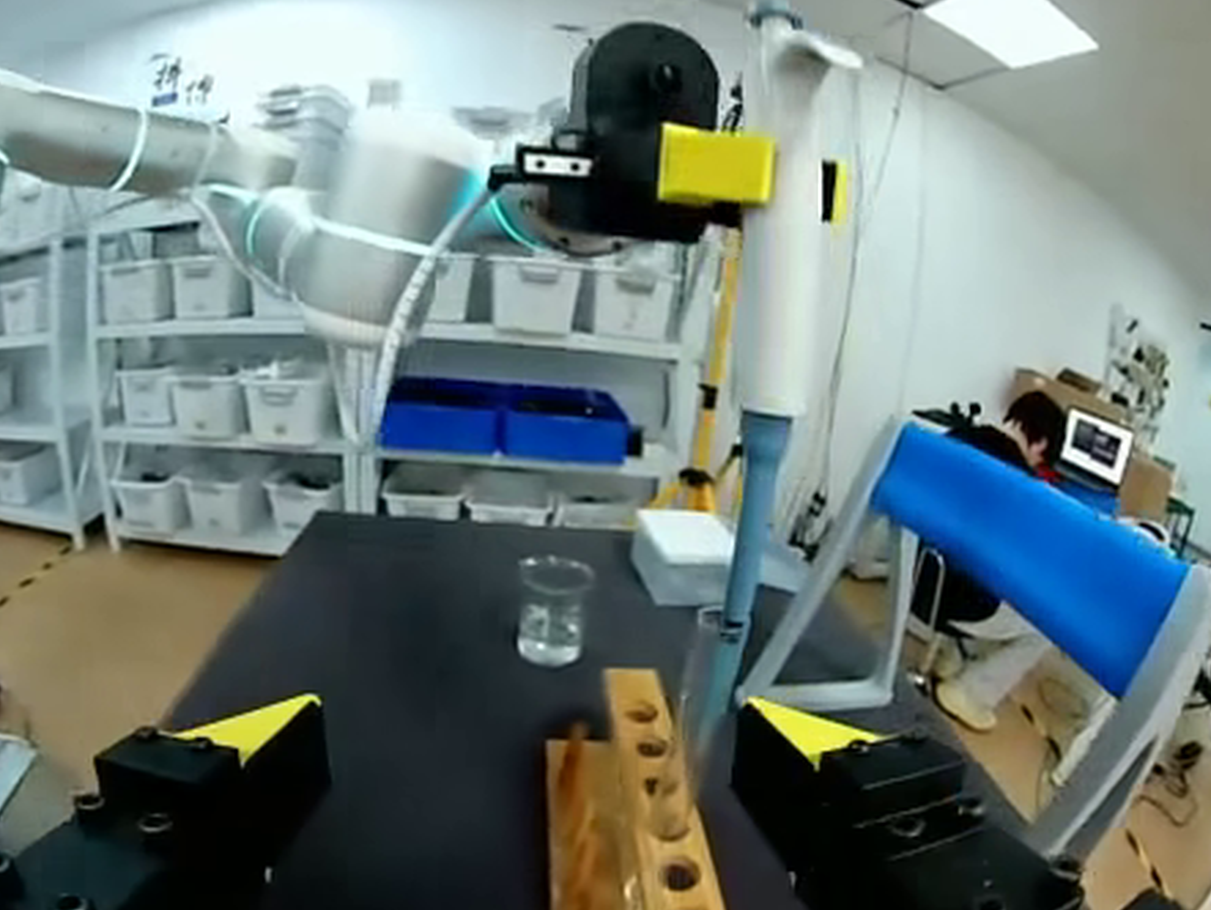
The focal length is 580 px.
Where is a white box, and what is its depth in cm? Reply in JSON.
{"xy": [532, 289], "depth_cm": 169.2}
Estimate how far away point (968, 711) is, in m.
1.439
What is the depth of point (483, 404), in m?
2.250
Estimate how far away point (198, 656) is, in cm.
154.6
